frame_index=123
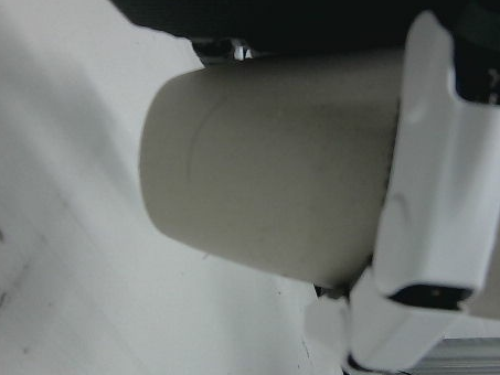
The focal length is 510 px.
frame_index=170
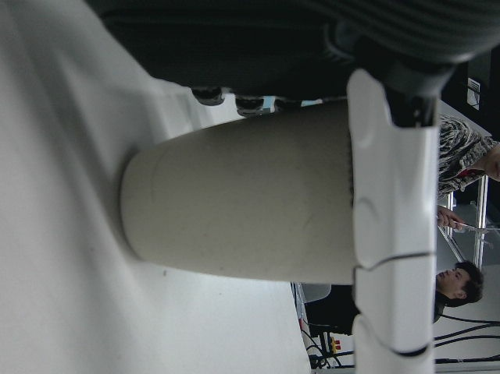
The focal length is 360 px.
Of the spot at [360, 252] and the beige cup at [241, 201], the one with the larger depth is the beige cup at [241, 201].
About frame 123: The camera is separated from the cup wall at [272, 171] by 11.0 centimeters.
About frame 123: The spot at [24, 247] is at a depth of 25.1 centimeters.
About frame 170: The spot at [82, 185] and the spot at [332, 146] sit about 9.1 centimeters from each other.
